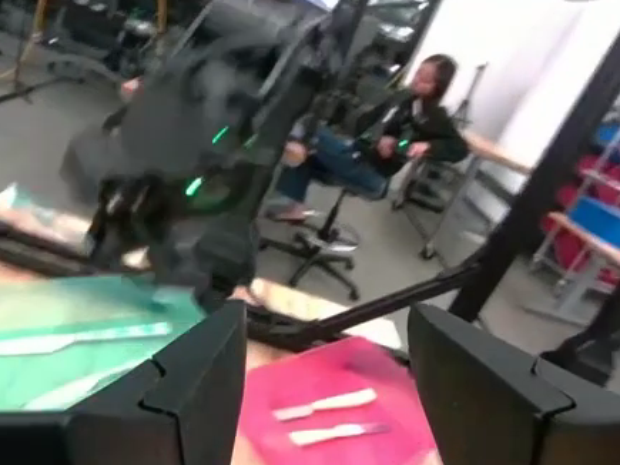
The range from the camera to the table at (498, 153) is 3.48m.
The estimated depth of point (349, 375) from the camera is 0.70m.
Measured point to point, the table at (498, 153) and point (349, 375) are 3.18m apart.
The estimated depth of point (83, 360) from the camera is 0.53m.
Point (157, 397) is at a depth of 0.06m.
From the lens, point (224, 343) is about 0.08m away.
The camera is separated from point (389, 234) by 3.98m.
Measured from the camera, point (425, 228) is 4.49m away.
